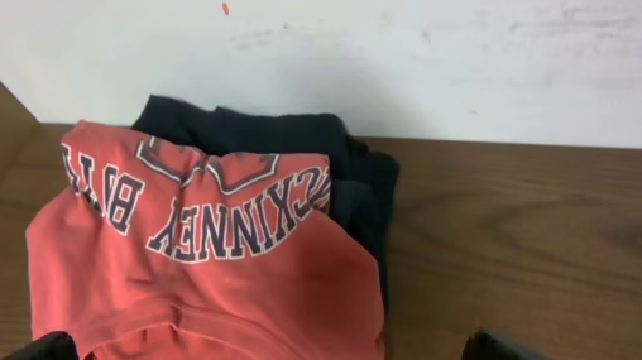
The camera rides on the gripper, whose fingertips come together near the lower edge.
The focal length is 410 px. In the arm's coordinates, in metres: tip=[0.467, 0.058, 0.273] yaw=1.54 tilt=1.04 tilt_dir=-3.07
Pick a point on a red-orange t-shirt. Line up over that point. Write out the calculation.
Red-orange t-shirt: pixel (206, 283)
Spot straight below the gripper: below the image
Offset right in the image ≈ -0.077 m
Offset up in the image ≈ 0.093 m
Image right, in the arm's axes = (cos(yaw), sin(yaw)) = (cos(1.54), sin(1.54)) = (0.031, 1.000)
Image up, in the arm's axes = (-sin(yaw), cos(yaw)) = (-1.000, 0.031)
Move = offset right × image right + offset up × image up = -0.077 × (0.031, 1.000) + 0.093 × (-1.000, 0.031) = (-0.095, -0.074) m
Goal = tip + move = (0.467, 0.058) + (-0.095, -0.074) = (0.372, -0.016) m
Length of the move = √((-0.095)² + (-0.074)²) = 0.120 m
Already lined up (within 0.02 m)? 0.120 ≥ 0.02, so no
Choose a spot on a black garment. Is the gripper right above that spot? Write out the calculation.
Black garment: pixel (223, 130)
Spot straight below the gripper: below the image
Offset right in the image ≈ -0.090 m
Offset up in the image ≈ 0.286 m
Image right, in the arm's axes = (cos(yaw), sin(yaw)) = (cos(1.54), sin(1.54)) = (0.031, 1.000)
Image up, in the arm's axes = (-sin(yaw), cos(yaw)) = (-1.000, 0.031)
Move = offset right × image right + offset up × image up = -0.090 × (0.031, 1.000) + 0.286 × (-1.000, 0.031) = (-0.289, -0.081) m
Goal = tip + move = (0.467, 0.058) + (-0.289, -0.081) = (0.178, -0.023) m
Length of the move = √((-0.289)² + (-0.081)²) = 0.300 m
Lined up (within 0.02 m)? 0.300 ≥ 0.02, so no
